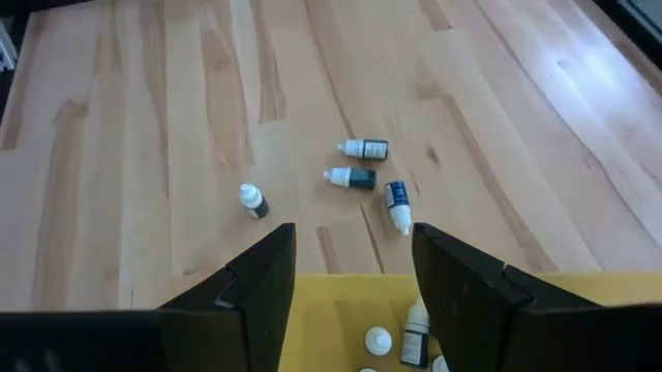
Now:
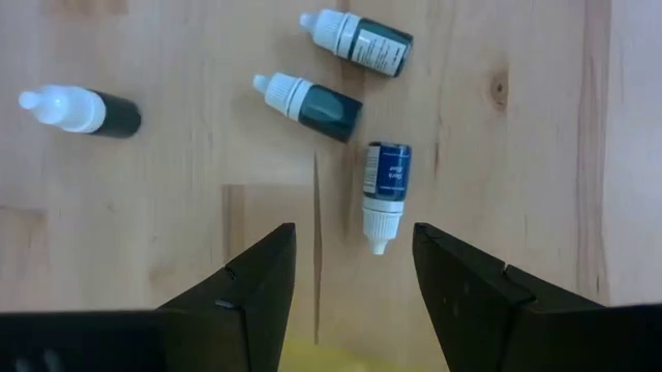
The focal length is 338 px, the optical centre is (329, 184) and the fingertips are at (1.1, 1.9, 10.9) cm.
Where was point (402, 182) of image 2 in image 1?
[405, 195]
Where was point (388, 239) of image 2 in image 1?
[408, 224]
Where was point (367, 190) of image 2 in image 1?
[390, 204]
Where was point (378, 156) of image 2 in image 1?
[390, 187]
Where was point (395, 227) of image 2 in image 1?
[409, 217]
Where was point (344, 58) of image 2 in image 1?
[360, 157]
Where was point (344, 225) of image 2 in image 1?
[385, 233]
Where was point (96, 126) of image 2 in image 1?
[258, 204]
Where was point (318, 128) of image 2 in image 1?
[358, 186]
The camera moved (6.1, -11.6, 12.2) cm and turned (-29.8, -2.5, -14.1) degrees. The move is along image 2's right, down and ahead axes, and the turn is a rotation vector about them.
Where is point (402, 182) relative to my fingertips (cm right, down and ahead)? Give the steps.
Match in image 1: (405, 195)
Lens distortion: small
With the camera's turn undone = (405, 195) rotated by (29.8, 2.5, 14.1) degrees = (449, 30)
Disparity in y = 30 - 182 = -152 px
Pixels from centre = 30 - 184 = -154 px
Depth = (focal length × move down - pixels from centre × move ahead) / disparity = (338 × (-11.6) - (-154) × 12.2) / (-152) = (-3920.8 - (-1878.8)) / (-152) = -2042 / (-152) = 13.4 cm
Right of the camera = (x - centre x) × depth / focal length = (402 - 329) × 13.4 / 338 = 2.9 cm
Down from the camera = (y - centre y) × depth / focal length = (182 - 184) × 13.4 / 338 = -0.1 cm
From the fingertips = (right, down, depth) - fingertips = (2.9, -0.1, 13.4) - (1.1, 1.9, 10.9) = (1.8, -2.0, 2.5) cm
Between the fingers? no
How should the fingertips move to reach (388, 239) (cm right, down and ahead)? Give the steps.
Match in image 1: (408, 224)
Lens distortion: small
With the camera's turn undone = (408, 224) rotated by (29.8, 2.5, 14.1) degrees = (439, 64)
Disparity in y = 64 - 239 = -175 px
Pixels from centre = 64 - 184 = -120 px
Depth = (focal length × move down - pixels from centre × move ahead) / disparity = (338 × (-11.6) - (-120) × 12.2) / (-175) = (-3920.8 - (-1464)) / (-175) = -2456.8 / (-175) = 14.0 cm
Right of the camera = (x - centre x) × depth / focal length = (388 - 329) × 14.0 / 338 = 2.4 cm
Down from the camera = (y - centre y) × depth / focal length = (239 - 184) × 14.0 / 338 = 2.3 cm
From the fingertips = (right, down, depth) - fingertips = (2.4, 2.3, 14.0) - (1.1, 1.9, 10.9) = (1.3, 0.4, 3.1) cm
Between the fingers? no
